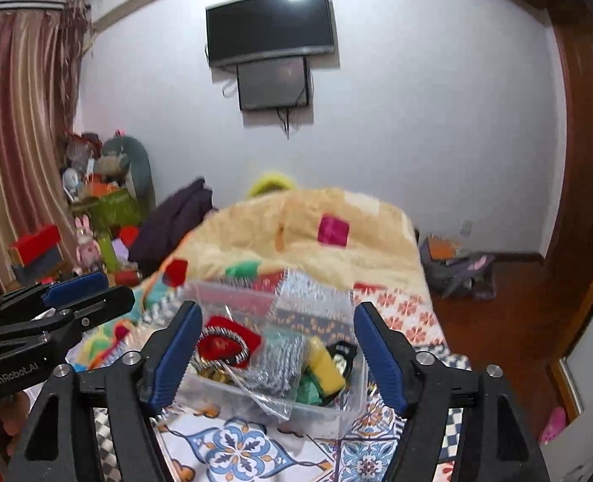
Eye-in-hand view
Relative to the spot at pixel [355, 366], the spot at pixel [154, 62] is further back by 0.988 metres.
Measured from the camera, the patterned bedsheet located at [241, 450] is 0.201 metres away.
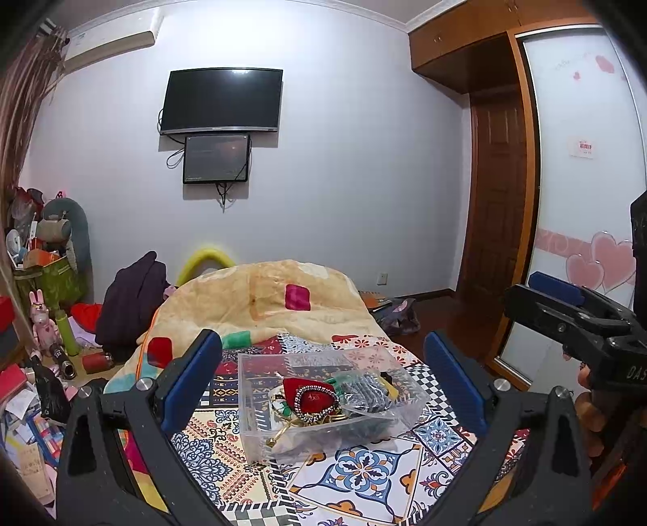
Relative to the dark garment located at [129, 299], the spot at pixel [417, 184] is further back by 1.196 metres.
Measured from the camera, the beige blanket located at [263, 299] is 0.745 metres away.
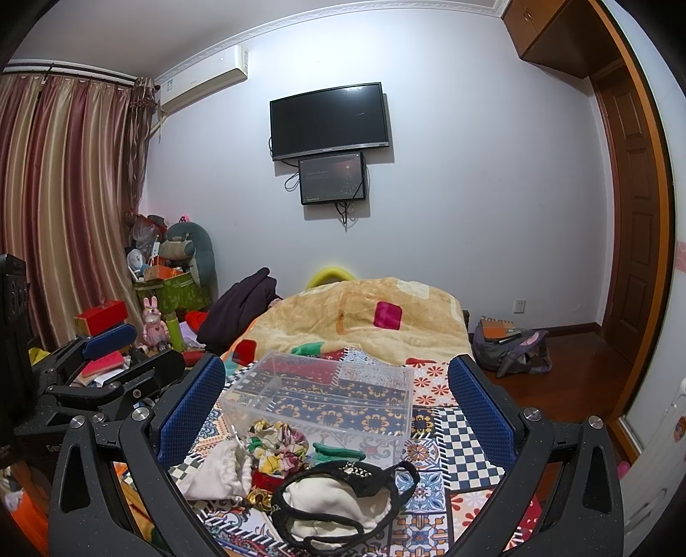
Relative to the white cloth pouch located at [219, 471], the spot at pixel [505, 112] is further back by 0.925 metres.
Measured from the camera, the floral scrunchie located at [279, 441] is 0.274 metres away.
